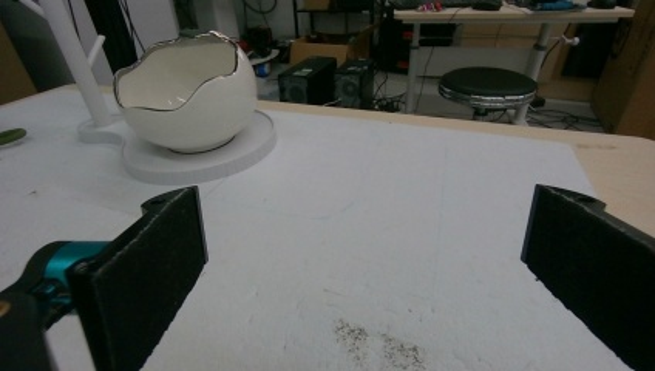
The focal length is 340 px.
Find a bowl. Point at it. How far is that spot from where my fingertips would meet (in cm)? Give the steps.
Where the fingertips would meet: at (353, 204), depth ≈ 11.2 cm
Bowl: at (187, 112), depth ≈ 29.4 cm
Forward = object depth − fingertip depth = 29.4 − 11.2 = 18.2 cm
Right of the fingertips ≈ -13.1 cm
Down from the fingertips ≈ -7.1 cm
Straight-line distance = √(forward² + right² + down²) = √(18.2² + (-13.1)² + (-7.1)²) = 23.5 cm
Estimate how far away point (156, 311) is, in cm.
7.0
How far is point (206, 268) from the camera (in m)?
0.233
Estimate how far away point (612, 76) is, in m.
1.878
